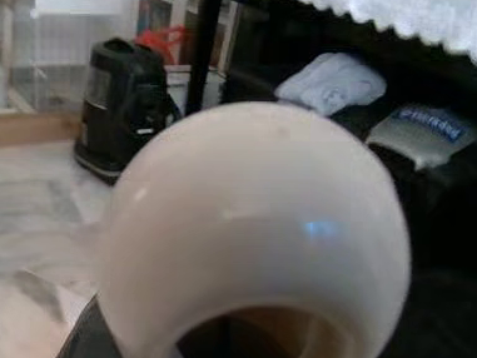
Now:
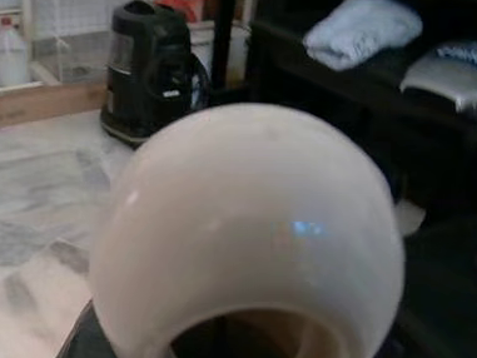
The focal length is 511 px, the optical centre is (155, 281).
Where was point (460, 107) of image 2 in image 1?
[418, 166]
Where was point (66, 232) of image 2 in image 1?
[31, 260]
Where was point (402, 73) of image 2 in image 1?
[366, 130]
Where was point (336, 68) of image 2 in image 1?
hidden
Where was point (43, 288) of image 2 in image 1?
[2, 317]
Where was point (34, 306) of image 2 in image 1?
out of view
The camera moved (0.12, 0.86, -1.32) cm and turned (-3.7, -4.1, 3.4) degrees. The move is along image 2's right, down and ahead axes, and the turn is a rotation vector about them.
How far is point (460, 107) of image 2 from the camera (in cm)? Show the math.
In image 1: (418, 166)
Lens distortion: small
With the camera's turn undone = (418, 166) rotated by (3.7, 4.1, -3.4) degrees = (463, 108)
Disparity in x = 463 - 460 = 3 px, too small to triangulate
Depth by eye: about 101.4 cm
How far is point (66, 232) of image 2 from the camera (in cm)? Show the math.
In image 1: (31, 260)
Lens distortion: small
With the camera's turn undone = (31, 260) rotated by (3.7, 4.1, -3.4) degrees = (67, 234)
Disparity in y = 234 - 232 = 2 px, too small to triangulate
Depth by eye: about 138.5 cm
